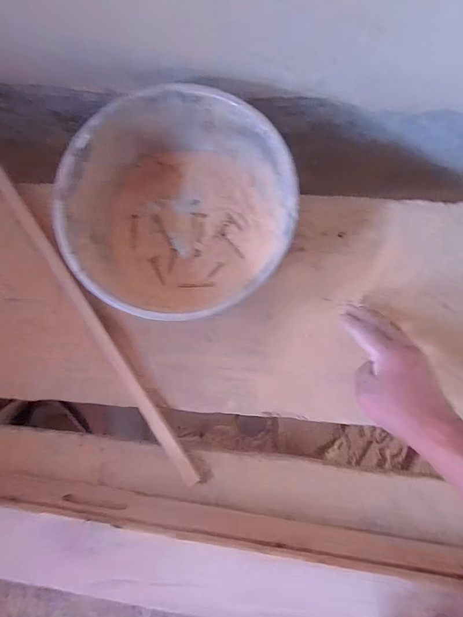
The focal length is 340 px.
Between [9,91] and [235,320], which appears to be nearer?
[235,320]

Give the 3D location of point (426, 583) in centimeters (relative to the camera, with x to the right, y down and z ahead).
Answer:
(19.8, 28.0, 34.5)

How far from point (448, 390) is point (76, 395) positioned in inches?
19.39

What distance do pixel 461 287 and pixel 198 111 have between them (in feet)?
1.352

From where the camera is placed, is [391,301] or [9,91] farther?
[9,91]

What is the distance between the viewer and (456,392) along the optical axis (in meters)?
0.434

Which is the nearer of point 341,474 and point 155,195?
point 341,474

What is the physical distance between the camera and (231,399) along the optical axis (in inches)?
17.62

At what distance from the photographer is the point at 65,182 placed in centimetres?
39.6

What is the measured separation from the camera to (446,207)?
0.454m

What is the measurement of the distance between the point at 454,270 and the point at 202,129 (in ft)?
1.253

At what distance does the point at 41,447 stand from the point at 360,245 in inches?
20.53

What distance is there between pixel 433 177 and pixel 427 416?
0.489 metres

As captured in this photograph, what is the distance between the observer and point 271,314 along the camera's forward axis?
453 mm

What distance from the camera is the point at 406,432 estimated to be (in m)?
0.322

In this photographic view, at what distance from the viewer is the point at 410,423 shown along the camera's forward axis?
0.319 meters

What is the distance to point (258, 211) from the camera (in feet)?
1.493

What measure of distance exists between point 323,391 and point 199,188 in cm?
32.3

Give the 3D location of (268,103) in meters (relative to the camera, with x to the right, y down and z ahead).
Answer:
(0.049, -0.274, 0.453)

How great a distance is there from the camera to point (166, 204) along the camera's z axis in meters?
0.477

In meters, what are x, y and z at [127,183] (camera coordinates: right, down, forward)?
(-0.140, -0.168, 0.456)
